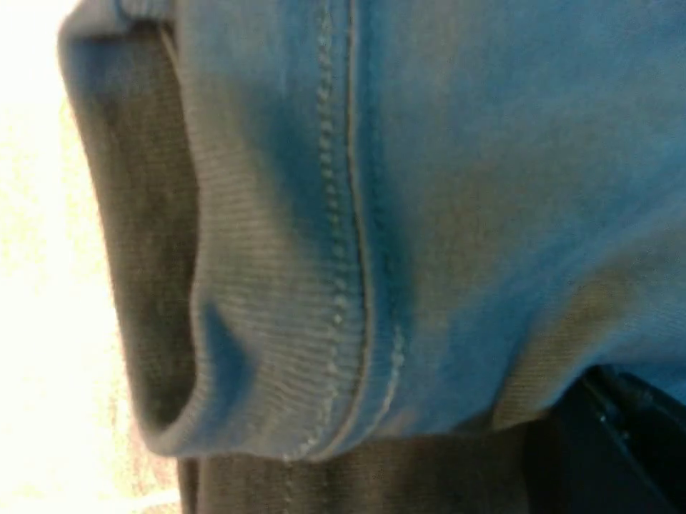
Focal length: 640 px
**Question:** Tell me if the surface at column 88, row 278 is beyond 6 cm from the camera. (yes/no)
**Answer:** yes

**Question:** Find the depth of the surface at column 113, row 103. In cm, please.
**Answer:** 9.7

**Question:** What distance separates the surface at column 520, row 390 from the camera? In cm, please.
**Answer:** 9.7

**Question:** Give me the depth of the surface at column 90, row 316. In cm, please.
**Answer:** 11.2

**Question:** Range to the surface at column 10, row 288? In cm, please.
**Answer:** 10.7

**Question:** Tell me if the surface at column 685, row 194 is beyond 4.7 cm from the camera. (yes/no)
**Answer:** yes

